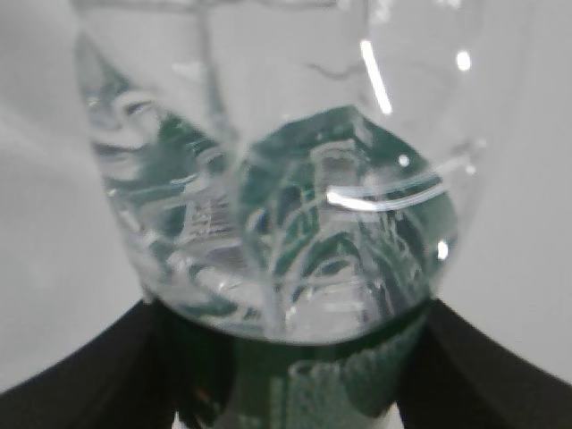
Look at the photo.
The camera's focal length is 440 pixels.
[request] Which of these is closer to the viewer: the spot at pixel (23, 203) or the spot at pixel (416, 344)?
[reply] the spot at pixel (416, 344)
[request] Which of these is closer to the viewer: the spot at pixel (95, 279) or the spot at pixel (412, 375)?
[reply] the spot at pixel (412, 375)
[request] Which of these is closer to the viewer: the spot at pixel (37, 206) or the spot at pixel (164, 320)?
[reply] the spot at pixel (164, 320)
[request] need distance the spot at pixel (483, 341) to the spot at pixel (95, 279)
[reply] 18.2 centimeters
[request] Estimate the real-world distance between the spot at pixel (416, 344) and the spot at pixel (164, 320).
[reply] 5.3 centimeters
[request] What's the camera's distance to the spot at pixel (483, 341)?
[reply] 8.3 centimeters
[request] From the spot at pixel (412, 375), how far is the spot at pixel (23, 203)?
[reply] 15.6 centimeters
